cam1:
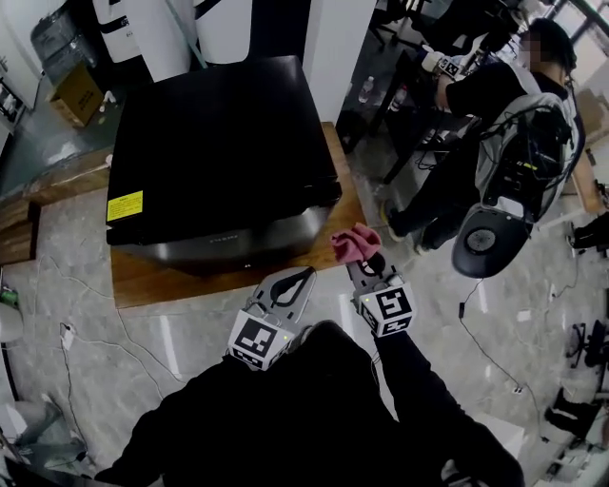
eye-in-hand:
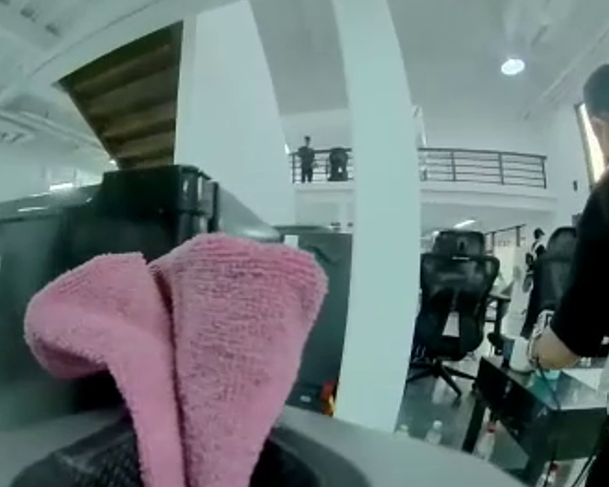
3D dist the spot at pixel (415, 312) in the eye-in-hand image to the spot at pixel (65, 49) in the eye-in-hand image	2.68 m
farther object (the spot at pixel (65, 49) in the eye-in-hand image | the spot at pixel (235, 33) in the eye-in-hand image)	The spot at pixel (235, 33) in the eye-in-hand image
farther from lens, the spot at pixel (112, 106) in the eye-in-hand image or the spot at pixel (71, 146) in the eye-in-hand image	The spot at pixel (71, 146) in the eye-in-hand image
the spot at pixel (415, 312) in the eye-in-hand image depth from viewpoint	1.00 m
